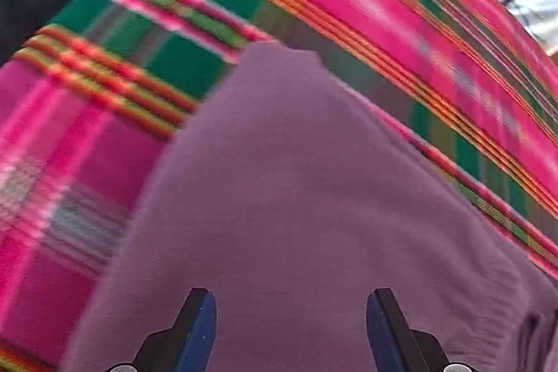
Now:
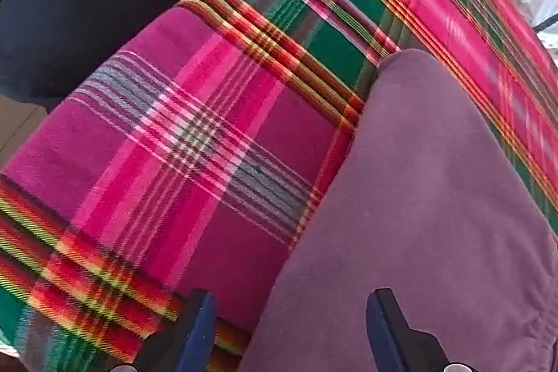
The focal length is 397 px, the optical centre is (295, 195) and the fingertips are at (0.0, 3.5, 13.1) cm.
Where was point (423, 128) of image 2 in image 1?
[263, 131]
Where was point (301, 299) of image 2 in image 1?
[106, 337]
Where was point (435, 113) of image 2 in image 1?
[281, 112]
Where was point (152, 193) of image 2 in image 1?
out of view
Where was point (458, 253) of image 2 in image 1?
[326, 264]
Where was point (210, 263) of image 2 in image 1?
[26, 308]
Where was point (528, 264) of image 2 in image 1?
[440, 266]
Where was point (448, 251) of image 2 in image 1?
[311, 265]
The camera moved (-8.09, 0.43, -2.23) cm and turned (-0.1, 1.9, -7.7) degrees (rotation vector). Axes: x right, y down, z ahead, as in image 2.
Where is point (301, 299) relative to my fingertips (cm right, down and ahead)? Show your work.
Match in image 1: (106, 337)
Lens distortion: too large to triangulate
Estimated depth: about 13.6 cm
Right of the camera = (x - centre x) * depth / focal length = (301 - 295) * 13.6 / 397 = 0.2 cm
Down from the camera = (y - centre y) * depth / focal length = (299 - 195) * 13.6 / 397 = 3.6 cm
From the fingertips = (right, down, depth) - fingertips = (0.2, 3.6, 13.6) - (0.0, 3.5, 13.1) = (0.2, 0.1, 0.5) cm
Between the fingers? yes
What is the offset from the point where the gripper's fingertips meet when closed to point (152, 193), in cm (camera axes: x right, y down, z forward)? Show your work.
Match in image 1: out of view, so can't triangulate
Estimated depth: about 13.7 cm
Right of the camera: about -5.2 cm
Down from the camera: about -0.1 cm
From the fingertips = (right, down, depth) - fingertips = (-5.2, -0.1, 13.7) - (0.0, 3.5, 13.1) = (-5.2, -3.6, 0.6) cm
Between the fingers? no
